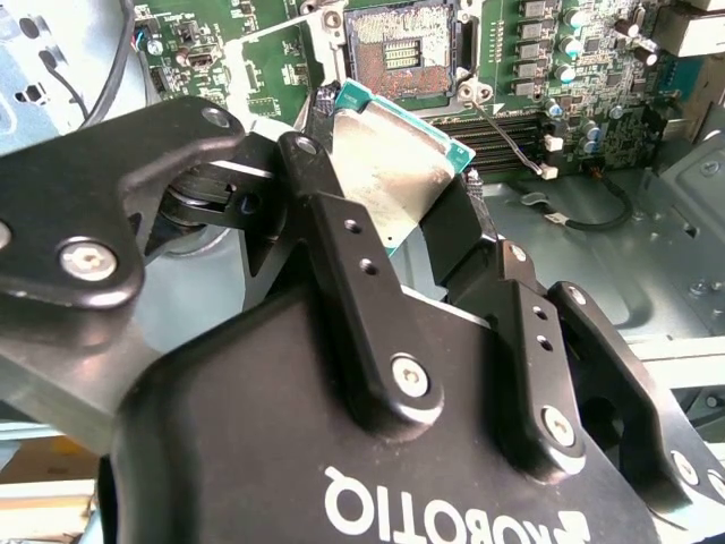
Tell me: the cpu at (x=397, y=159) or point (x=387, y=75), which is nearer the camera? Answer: The cpu at (x=397, y=159)
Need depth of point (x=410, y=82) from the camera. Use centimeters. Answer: 24.2 cm
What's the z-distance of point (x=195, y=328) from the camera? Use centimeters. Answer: 26.0 cm
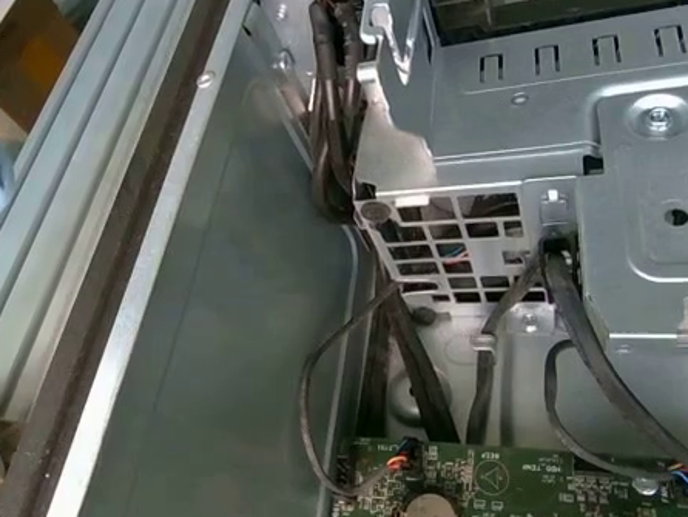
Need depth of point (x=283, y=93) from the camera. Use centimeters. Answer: 10.8 cm
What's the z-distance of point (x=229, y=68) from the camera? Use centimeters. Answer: 9.1 cm
